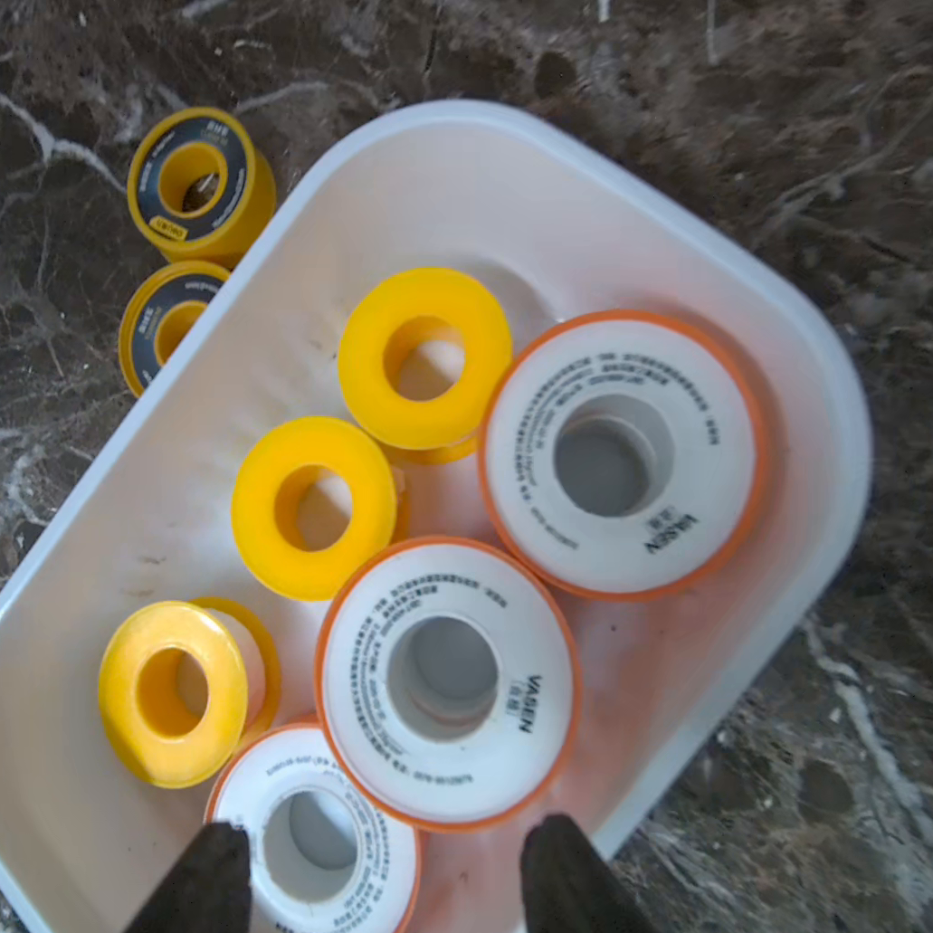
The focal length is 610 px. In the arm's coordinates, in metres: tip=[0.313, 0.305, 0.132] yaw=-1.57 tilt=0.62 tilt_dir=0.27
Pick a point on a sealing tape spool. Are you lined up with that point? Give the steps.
Sealing tape spool: pixel (445, 648)
Where the gripper would land, going straight down: (436, 744)
Error right in the picture ≈ 0.001 m
Error up in the picture ≈ 0.023 m
Picture right, in the arm's axes = (cos(yaw), sin(yaw)) = (cos(-1.57), sin(-1.57)) = (0.001, -1.000)
Picture up, in the arm's axes = (-sin(yaw), cos(yaw)) = (1.000, 0.001)
Move = error right × picture right + error up × picture up = 0.001 × (0.001, -1.000) + 0.023 × (1.000, 0.001) = (0.023, -0.001) m
New position = tip + move = (0.313, 0.305) + (0.023, -0.001) = (0.336, 0.304) m
Length of the move = √(0.023² + (-0.001)²) = 0.023 m
Lined up (within 0.02 m)? 0.023 ≥ 0.02, so no
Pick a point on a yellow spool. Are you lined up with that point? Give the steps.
Yellow spool: pixel (198, 150)
Where the gripper would land, going straight down: (436, 744)
Error right in the picture ≈ -0.096 m
Error up in the picture ≈ 0.197 m
Picture right, in the arm's axes = (cos(yaw), sin(yaw)) = (cos(-1.57), sin(-1.57)) = (0.001, -1.000)
Picture up, in the arm's axes = (-sin(yaw), cos(yaw)) = (1.000, 0.001)
Move = error right × picture right + error up × picture up = -0.096 × (0.001, -1.000) + 0.197 × (1.000, 0.001) = (0.197, 0.096) m
New position = tip + move = (0.313, 0.305) + (0.197, 0.096) = (0.510, 0.401) m
Length of the move = √(0.197² + 0.096²) = 0.219 m
Lined up (within 0.02 m)? 0.219 ≥ 0.02, so no
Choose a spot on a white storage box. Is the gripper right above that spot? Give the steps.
White storage box: pixel (457, 184)
Where the gripper would land, going straight down: (436, 744)
Error right in the picture ≈ 0.007 m
Error up in the picture ≈ 0.152 m
Picture right, in the arm's axes = (cos(yaw), sin(yaw)) = (cos(-1.57), sin(-1.57)) = (0.001, -1.000)
Picture up, in the arm's axes = (-sin(yaw), cos(yaw)) = (1.000, 0.001)
Move = error right × picture right + error up × picture up = 0.007 × (0.001, -1.000) + 0.152 × (1.000, 0.001) = (0.152, -0.007) m
New position = tip + move = (0.313, 0.305) + (0.152, -0.007) = (0.465, 0.298) m
Length of the move = √(0.152² + (-0.007)²) = 0.152 m
Lined up (within 0.02 m)? 0.152 ≥ 0.02, so no
